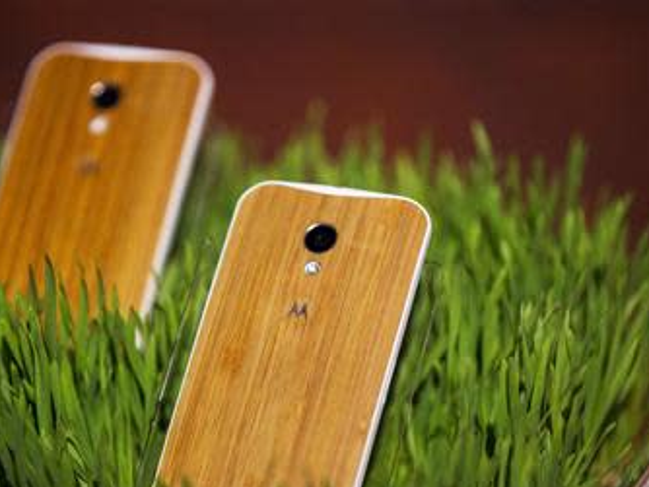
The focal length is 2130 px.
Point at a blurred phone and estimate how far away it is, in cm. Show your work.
Position in the image: (94, 171)
Edges: (39, 288), (152, 49)
Size in the image = √((152 - 39)² + (288 - 49)²) = 264 px
True size ≈ 10.1 cm
Depth = focal length · true size / size in the image = 2130 · 10.1 / 264 = 81.5 cm
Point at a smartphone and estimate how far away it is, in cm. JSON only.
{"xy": [296, 354], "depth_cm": 64.2}
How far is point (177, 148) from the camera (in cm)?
80.6
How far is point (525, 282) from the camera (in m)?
0.76
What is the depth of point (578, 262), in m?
0.77
